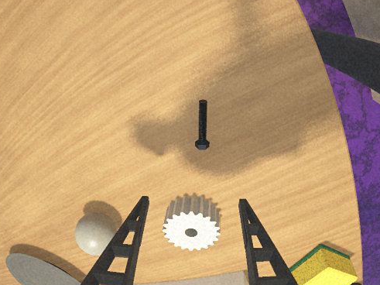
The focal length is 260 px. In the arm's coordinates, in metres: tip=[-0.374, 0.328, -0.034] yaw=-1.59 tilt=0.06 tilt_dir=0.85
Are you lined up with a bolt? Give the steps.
Bolt: at (202, 126)
Going straight down, the gripper lands at: (197, 164)
Gap right in the picture ≈ 0.003 m
Gap up in the picture ≈ 0.036 m
Picture right, in the arm's axes = (cos(yaw), sin(yaw)) = (cos(-1.59), sin(-1.59)) = (-0.019, -1.000)
Picture up, in the arm's axes = (-sin(yaw), cos(yaw)) = (1.000, -0.019)
Move = gap right × picture right + gap up × picture up = 0.003 × (-0.019, -1.000) + 0.036 × (1.000, -0.019) = (0.036, -0.004) m
New position = tip + move = (-0.374, 0.328) + (0.036, -0.004) = (-0.338, 0.324) m
Length of the move = √(0.036² + (-0.004)²) = 0.036 m
Lined up (within 0.02 m)? 0.036 ≥ 0.02, so no
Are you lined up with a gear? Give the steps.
Gear: at (192, 218)
Going straight down, the gripper lands at: (197, 164)
Gap right in the picture ≈ -0.002 m
Gap up in the picture ≈ -0.040 m
Picture right, in the arm's axes = (cos(yaw), sin(yaw)) = (cos(-1.59), sin(-1.59)) = (-0.019, -1.000)
Picture up, in the arm's axes = (-sin(yaw), cos(yaw)) = (1.000, -0.019)
Move = gap right × picture right + gap up × picture up = -0.002 × (-0.019, -1.000) + (-0.040) × (1.000, -0.019) = (-0.040, 0.003) m
New position = tip + move = (-0.374, 0.328) + (-0.040, 0.003) = (-0.414, 0.331) m
Length of the move = √((-0.040)² + 0.003²) = 0.040 m
Lined up (within 0.02 m)? 0.040 ≥ 0.02, so no
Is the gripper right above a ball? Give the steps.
Ball: at (95, 232)
Going straight down, the gripper lands at: (197, 164)
Gap right in the picture ≈ -0.088 m
Gap up in the picture ≈ -0.057 m
Picture right, in the arm's axes = (cos(yaw), sin(yaw)) = (cos(-1.59), sin(-1.59)) = (-0.019, -1.000)
Picture up, in the arm's axes = (-sin(yaw), cos(yaw)) = (1.000, -0.019)
Move = gap right × picture right + gap up × picture up = -0.088 × (-0.019, -1.000) + (-0.057) × (1.000, -0.019) = (-0.055, 0.089) m
New position = tip + move = (-0.374, 0.328) + (-0.055, 0.089) = (-0.429, 0.417) m
Length of the move = √((-0.055)² + 0.089²) = 0.105 m
Lined up (within 0.02 m)? 0.105 ≥ 0.02, so no
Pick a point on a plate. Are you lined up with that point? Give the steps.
Plate: at (43, 279)
Going straight down, the gripper lands at: (197, 164)
Gap right in the picture ≈ -0.246 m
Gap up in the picture ≈ -0.236 m
Picture right, in the arm's axes = (cos(yaw), sin(yaw)) = (cos(-1.59), sin(-1.59)) = (-0.019, -1.000)
Picture up, in the arm's axes = (-sin(yaw), cos(yaw)) = (1.000, -0.019)
Move = gap right × picture right + gap up × picture up = -0.246 × (-0.019, -1.000) + (-0.236) × (1.000, -0.019) = (-0.231, 0.250) m
New position = tip + move = (-0.374, 0.328) + (-0.231, 0.250) = (-0.605, 0.578) m
Length of the move = √((-0.231)² + 0.250²) = 0.340 m
Lined up (within 0.02 m)? 0.340 ≥ 0.02, so no
